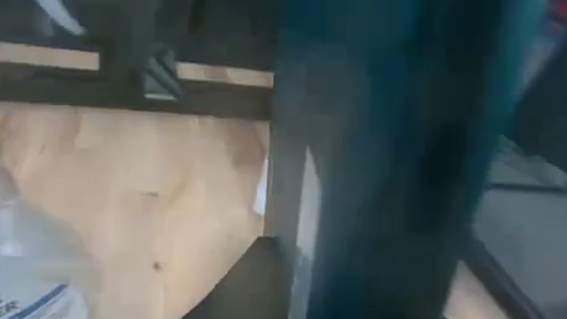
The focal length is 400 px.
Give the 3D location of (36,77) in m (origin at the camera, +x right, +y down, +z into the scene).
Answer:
(-0.316, -0.106, 0.494)

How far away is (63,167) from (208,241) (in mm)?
176

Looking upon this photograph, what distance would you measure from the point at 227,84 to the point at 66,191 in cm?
31.7

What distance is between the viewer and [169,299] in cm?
30.7

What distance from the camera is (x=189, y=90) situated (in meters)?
0.573

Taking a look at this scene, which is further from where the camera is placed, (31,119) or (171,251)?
(31,119)

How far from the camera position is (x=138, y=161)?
0.442 metres

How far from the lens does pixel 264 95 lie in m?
0.632

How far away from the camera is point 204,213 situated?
400 millimetres

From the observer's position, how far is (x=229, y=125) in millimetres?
559

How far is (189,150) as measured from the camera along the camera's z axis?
48.6 cm

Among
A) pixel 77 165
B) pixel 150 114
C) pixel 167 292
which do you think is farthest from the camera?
pixel 150 114

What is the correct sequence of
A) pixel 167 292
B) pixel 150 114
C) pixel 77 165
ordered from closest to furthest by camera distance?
pixel 167 292 < pixel 77 165 < pixel 150 114

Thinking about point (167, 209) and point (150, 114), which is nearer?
point (167, 209)

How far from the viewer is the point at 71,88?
504mm

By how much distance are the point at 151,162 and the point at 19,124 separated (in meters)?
0.161

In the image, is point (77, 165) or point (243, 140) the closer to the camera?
point (77, 165)

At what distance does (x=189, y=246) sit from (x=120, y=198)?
0.091 m

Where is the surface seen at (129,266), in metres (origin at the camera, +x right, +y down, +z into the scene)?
(-0.129, 0.089, 0.323)

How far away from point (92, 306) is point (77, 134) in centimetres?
24.1

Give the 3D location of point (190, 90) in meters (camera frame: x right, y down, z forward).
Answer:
(-0.134, -0.098, 0.574)

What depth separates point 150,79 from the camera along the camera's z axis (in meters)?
0.540

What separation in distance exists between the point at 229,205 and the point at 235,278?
348mm
